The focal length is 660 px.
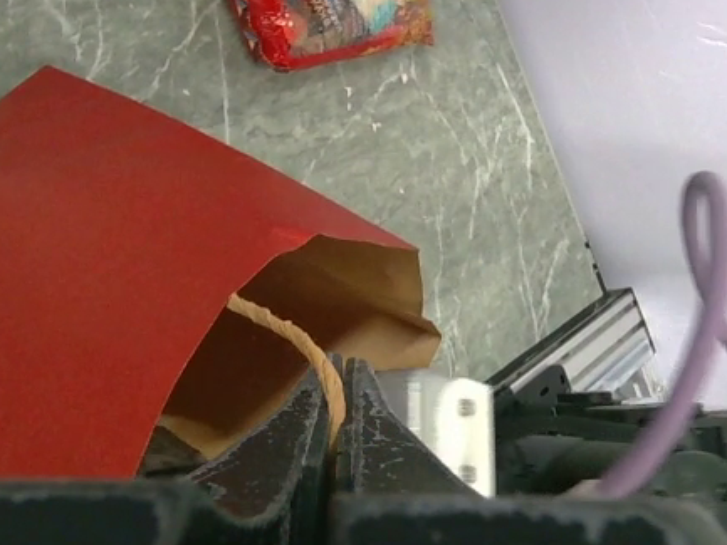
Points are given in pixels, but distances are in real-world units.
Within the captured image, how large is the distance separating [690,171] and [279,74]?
0.480 metres

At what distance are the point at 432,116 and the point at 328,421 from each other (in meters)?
0.622

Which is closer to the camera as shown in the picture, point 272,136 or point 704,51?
point 272,136

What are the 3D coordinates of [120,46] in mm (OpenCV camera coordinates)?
(-185, -172, 503)

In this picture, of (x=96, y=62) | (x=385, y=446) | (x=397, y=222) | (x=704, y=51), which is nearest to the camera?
(x=385, y=446)

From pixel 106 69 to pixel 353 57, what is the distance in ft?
0.729

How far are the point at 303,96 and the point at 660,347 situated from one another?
0.579 m

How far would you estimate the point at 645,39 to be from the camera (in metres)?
0.730

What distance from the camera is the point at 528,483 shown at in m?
0.267

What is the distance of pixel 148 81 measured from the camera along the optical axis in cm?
51.1

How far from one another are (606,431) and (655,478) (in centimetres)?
9.7

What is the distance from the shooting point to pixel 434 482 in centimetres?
7.8

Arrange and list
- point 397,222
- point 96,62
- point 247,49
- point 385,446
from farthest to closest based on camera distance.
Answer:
point 397,222
point 247,49
point 96,62
point 385,446

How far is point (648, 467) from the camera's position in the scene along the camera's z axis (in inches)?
8.47

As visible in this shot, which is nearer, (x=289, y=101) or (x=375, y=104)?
(x=289, y=101)

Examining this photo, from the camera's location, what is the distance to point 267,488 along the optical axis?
77 mm

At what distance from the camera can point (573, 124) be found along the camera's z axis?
0.830 metres

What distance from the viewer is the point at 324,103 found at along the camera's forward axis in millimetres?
611

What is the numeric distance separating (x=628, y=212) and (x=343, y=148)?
16.11 inches

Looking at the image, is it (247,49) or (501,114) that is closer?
(247,49)

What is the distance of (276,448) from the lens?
91mm

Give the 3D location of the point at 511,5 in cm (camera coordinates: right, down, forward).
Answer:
(18.7, -33.7, 83.3)

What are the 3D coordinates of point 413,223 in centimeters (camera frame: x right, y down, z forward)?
(5.0, -4.8, 65.0)
